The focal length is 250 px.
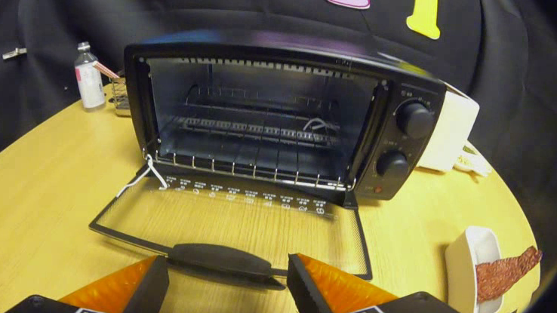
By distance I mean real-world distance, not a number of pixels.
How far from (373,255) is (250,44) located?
28.1 cm

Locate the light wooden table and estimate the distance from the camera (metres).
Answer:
[39,210], 0.213 metres

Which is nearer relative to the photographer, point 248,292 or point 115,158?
point 248,292

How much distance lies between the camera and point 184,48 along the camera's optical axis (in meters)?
0.200

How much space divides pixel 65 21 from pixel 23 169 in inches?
24.28

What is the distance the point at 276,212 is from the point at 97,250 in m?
0.215

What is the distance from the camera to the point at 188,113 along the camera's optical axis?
0.352m

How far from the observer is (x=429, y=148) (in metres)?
0.398

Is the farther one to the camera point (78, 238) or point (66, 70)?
point (66, 70)

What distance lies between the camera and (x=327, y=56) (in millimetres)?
203

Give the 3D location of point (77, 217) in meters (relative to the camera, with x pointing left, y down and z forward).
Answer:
(0.247, 0.090, 0.225)

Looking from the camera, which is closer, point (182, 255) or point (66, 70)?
point (182, 255)

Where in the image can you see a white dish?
(463,268)

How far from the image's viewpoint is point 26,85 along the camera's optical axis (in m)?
0.446

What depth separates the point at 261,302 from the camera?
0.189 metres

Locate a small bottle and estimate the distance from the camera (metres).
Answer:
[87, 77], 0.397 metres

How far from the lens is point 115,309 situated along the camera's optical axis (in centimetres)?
6.4

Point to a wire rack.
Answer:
[258,129]

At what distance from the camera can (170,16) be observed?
58.6 centimetres

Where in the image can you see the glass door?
(232, 219)

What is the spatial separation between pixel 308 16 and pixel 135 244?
773mm

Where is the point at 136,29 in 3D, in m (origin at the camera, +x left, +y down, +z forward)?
(0.410, -0.464, 0.575)
